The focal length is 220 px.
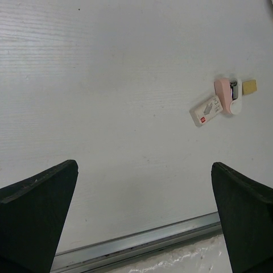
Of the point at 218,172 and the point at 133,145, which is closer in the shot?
the point at 218,172

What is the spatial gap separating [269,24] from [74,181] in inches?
18.22

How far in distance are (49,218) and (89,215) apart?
0.244 meters

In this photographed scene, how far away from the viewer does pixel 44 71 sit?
0.301 metres

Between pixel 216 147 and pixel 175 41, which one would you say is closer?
pixel 175 41

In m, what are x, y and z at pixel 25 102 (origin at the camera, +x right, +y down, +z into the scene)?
(-0.144, -0.044, 0.298)

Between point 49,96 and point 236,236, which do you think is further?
point 49,96

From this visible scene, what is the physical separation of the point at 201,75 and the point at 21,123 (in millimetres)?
285

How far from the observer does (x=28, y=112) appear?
0.984 ft

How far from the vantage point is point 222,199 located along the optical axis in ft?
0.405

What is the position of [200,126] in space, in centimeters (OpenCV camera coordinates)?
(11.1, -1.6, 37.8)

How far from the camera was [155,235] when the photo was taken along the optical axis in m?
0.386

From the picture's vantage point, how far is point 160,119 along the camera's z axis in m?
0.359

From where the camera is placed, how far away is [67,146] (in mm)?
319

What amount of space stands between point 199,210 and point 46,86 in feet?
1.076

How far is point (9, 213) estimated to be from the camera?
0.082 m

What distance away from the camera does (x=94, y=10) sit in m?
0.312
